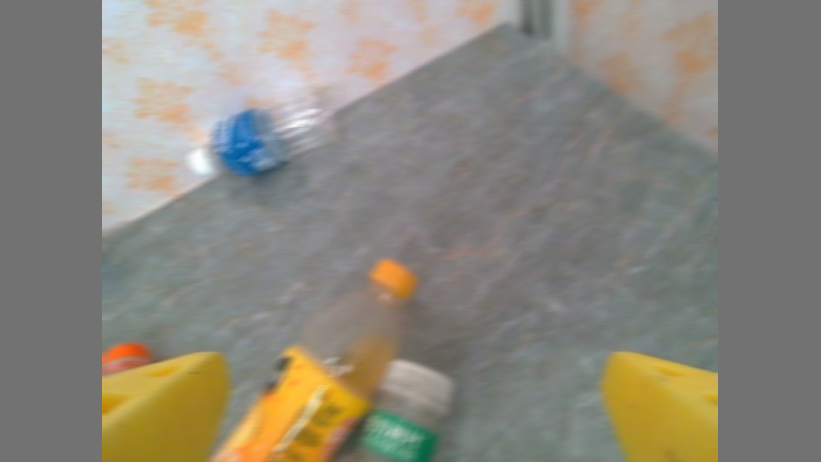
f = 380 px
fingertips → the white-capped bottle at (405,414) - 12.3 cm
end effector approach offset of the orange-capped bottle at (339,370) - 9.0 cm
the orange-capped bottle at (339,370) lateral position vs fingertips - Left by 4.3 cm
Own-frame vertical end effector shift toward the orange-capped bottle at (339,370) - Down
